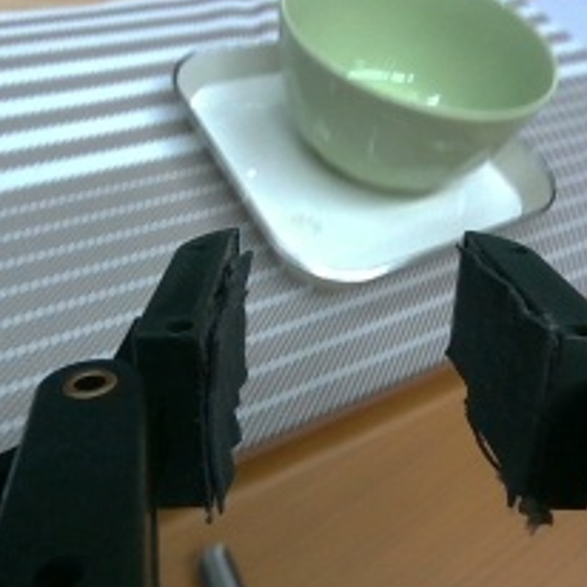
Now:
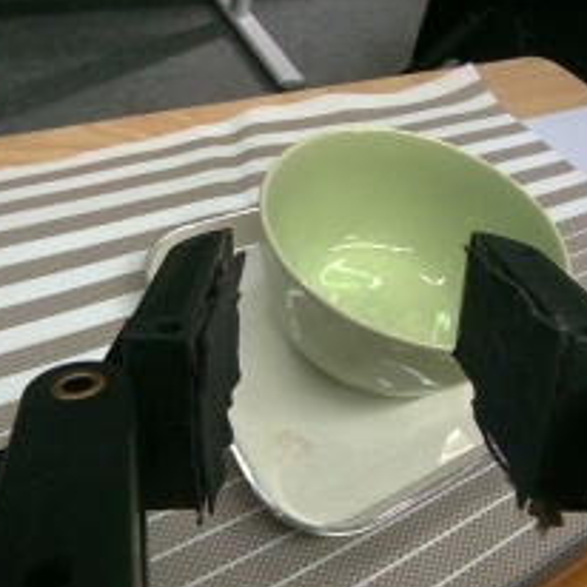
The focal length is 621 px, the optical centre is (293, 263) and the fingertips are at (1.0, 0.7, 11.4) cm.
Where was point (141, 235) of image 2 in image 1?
[166, 63]
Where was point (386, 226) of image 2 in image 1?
[393, 57]
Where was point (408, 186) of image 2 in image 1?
[417, 21]
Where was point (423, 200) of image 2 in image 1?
[428, 32]
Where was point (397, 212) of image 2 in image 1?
[406, 42]
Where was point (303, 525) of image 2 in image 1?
[317, 279]
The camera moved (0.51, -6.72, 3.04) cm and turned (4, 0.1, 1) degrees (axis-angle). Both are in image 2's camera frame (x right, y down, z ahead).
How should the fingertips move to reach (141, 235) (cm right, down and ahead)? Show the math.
Match in image 1: (166, 63)
Lens distortion: small
With the camera's turn undone = (166, 63) rotated by (-4, -0.1, -1) degrees = (164, 112)
Disparity in y = 112 - 235 = -123 px
Pixels from centre = 112 - 263 = -151 px
Depth = (focal length · move down - pixels from centre · move ahead) / disparity = (621 · (-6.72) - (-151) · 3.04) / (-123) = (-4173.12 - (-459.04)) / (-123) = -3714.08 / (-123) = 30.2 cm
Right of the camera = (x - centre x) · depth / focal length = (141 - 293) · 30.2 / 621 = -7.4 cm
Down from the camera = (y - centre y) · depth / focal length = (235 - 263) · 30.2 / 621 = -1.4 cm
From the fingertips = (right, down, depth) - fingertips = (-7.4, -1.4, 30.2) - (1.0, 0.7, 11.4) = (-8.4, -2.1, 18.8) cm
Between the fingers? no
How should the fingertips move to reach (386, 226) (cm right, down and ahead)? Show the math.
Match in image 1: (393, 57)
Lens distortion: small
With the camera's turn undone = (393, 57) rotated by (-4, -0.1, -1) degrees = (387, 103)
Disparity in y = 103 - 226 = -123 px
Pixels from centre = 103 - 263 = -160 px
Depth = (focal length · move down - pixels from centre · move ahead) / disparity = (621 · (-6.72) - (-160) · 3.04) / (-123) = (-4173.12 - (-486.4)) / (-123) = -3686.72 / (-123) = 30.0 cm
Right of the camera = (x - centre x) · depth / focal length = (386 - 293) · 30.0 / 621 = 4.5 cm
Down from the camera = (y - centre y) · depth / focal length = (226 - 263) · 30.0 / 621 = -1.8 cm
From the fingertips = (right, down, depth) - fingertips = (4.5, -1.8, 30.0) - (1.0, 0.7, 11.4) = (3.5, -2.5, 18.6) cm
Between the fingers? no
